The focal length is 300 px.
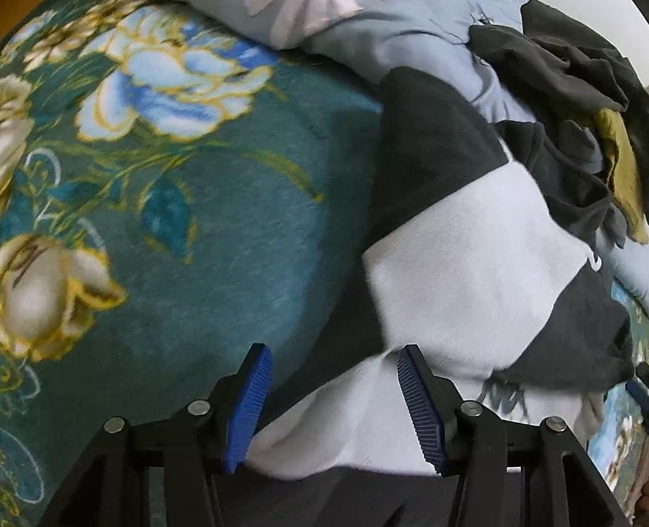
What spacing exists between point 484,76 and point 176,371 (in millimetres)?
343

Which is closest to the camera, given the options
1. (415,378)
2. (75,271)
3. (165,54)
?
(415,378)

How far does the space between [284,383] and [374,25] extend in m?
0.270

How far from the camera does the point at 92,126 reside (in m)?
0.152

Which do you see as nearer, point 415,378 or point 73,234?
point 415,378

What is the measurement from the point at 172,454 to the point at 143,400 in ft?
0.352

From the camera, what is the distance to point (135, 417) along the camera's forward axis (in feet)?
0.426

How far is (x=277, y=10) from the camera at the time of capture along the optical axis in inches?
7.00

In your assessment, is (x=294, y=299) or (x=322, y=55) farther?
(x=322, y=55)

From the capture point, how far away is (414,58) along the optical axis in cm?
20.0

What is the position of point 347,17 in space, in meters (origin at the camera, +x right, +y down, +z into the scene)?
(0.017, -0.201, 0.185)

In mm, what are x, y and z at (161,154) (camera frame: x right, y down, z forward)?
(-106, -71, 166)

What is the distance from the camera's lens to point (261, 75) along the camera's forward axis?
201 mm

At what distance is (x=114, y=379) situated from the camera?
132mm

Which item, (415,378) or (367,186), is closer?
(415,378)

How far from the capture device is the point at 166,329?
5.81 inches

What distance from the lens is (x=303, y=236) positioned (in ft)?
0.594

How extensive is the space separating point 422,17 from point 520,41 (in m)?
0.115

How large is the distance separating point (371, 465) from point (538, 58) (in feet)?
1.314

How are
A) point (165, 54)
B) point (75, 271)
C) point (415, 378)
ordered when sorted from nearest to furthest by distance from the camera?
point (415, 378) < point (75, 271) < point (165, 54)

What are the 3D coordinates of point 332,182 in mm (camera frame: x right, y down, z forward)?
(5, -54, 196)

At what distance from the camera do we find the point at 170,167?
166 millimetres

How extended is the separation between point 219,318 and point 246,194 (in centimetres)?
7.6
